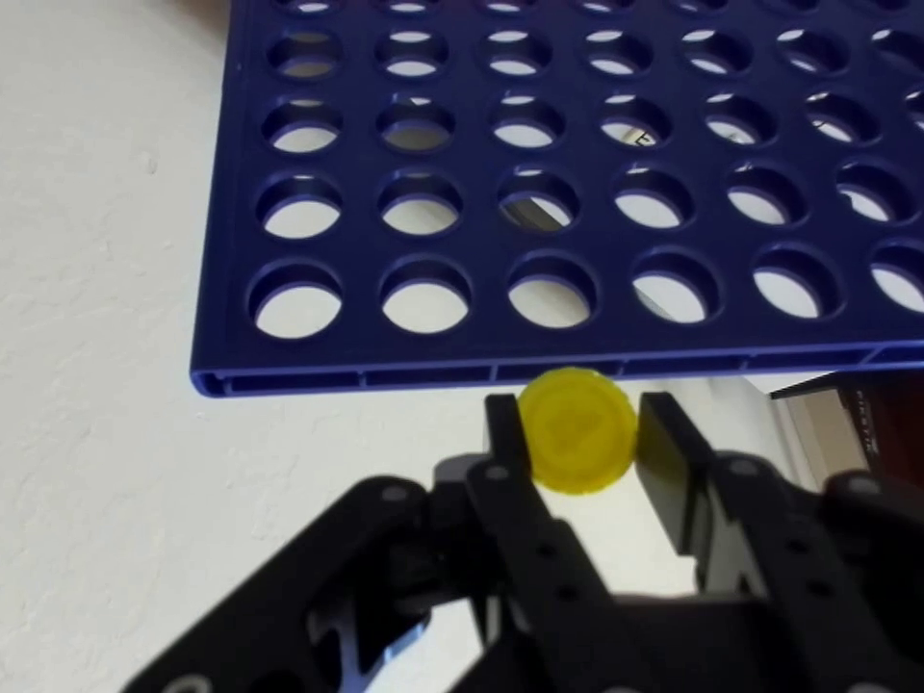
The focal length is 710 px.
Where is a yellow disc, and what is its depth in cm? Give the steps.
Position in the image: (577, 436)
Endpoints: (568, 367), (594, 493)
Span in pixels = sqrt((594 - 568)^2 + (493 - 367)^2) = 129 px
Physical span: about 2.9 cm
Distance = focal length * physical span / span in pixels = 710 * 2.9 / 129 = 16.0 cm
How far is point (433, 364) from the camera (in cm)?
17.5
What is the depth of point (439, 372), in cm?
18.1
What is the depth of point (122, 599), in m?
0.244
